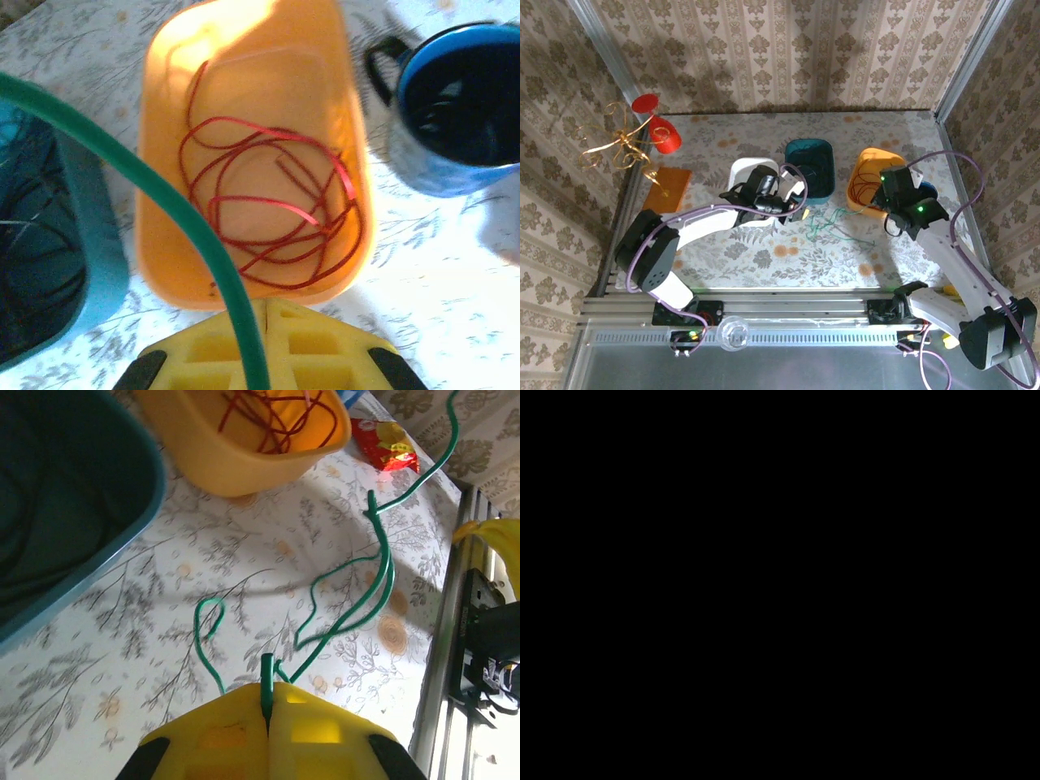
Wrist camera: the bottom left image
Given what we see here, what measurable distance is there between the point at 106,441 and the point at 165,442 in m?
0.066

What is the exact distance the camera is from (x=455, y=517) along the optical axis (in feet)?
1.534

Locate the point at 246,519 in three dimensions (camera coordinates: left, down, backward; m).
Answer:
(0.014, -0.057, -0.268)

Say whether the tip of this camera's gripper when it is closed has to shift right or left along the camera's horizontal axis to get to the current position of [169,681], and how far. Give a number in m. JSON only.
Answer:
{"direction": "left", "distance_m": 0.059}

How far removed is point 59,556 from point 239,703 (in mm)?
162

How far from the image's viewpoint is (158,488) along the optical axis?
160mm

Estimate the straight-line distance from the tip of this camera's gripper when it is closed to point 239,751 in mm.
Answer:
35

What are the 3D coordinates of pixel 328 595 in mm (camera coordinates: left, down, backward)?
(-59, 9, -283)

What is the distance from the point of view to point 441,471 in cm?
50.0

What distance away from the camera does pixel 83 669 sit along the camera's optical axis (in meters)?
0.173

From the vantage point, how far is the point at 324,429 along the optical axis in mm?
291

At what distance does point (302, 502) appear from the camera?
31.1cm

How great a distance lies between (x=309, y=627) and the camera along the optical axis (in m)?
0.260

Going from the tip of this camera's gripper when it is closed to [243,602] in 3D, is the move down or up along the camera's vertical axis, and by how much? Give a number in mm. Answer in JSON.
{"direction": "up", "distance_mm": 22}

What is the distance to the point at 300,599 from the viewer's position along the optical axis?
26.6cm

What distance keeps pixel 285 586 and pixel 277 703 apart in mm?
188

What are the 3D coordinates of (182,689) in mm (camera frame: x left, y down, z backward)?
(49, 64, -194)

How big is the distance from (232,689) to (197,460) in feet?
0.519

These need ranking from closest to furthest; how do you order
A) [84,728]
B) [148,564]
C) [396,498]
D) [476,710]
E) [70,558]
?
1. [84,728]
2. [70,558]
3. [148,564]
4. [476,710]
5. [396,498]

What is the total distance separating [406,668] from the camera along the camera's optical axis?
0.984 feet

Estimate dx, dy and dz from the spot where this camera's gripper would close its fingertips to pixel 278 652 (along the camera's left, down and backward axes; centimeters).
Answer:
(-1.0, 1.5, -14.4)

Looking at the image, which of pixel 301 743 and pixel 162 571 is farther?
pixel 162 571

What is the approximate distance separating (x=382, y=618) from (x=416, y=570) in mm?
99

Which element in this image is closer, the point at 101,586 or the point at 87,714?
the point at 87,714

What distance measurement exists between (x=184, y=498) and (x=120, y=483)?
0.184 feet

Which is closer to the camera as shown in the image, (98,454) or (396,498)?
(98,454)

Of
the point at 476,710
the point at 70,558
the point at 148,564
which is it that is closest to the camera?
the point at 70,558
